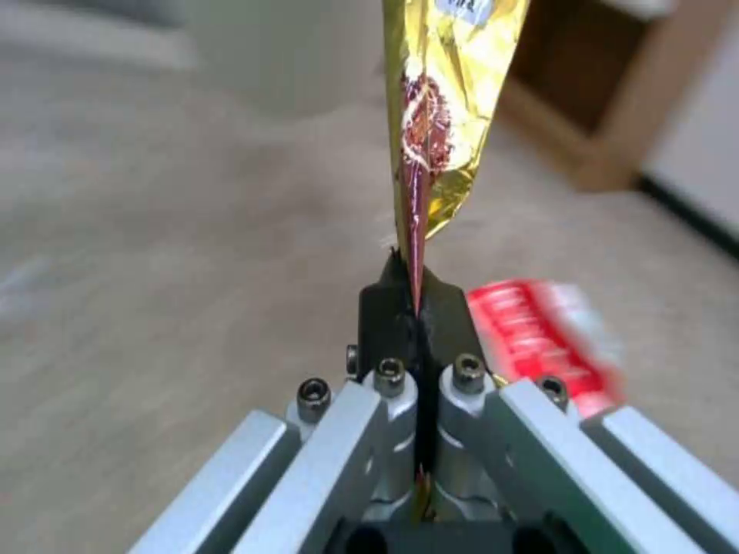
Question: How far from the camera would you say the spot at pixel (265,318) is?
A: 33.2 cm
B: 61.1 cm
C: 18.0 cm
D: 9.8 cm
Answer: A

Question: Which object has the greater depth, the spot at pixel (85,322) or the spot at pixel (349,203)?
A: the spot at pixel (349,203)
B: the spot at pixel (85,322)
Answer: A

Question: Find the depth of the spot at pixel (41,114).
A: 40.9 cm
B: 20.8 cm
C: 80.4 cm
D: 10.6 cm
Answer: A

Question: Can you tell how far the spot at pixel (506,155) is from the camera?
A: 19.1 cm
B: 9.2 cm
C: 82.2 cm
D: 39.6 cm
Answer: C

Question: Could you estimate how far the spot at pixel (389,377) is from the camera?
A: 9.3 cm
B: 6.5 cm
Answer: A

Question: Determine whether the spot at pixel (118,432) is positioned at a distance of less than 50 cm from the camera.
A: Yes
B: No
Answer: A

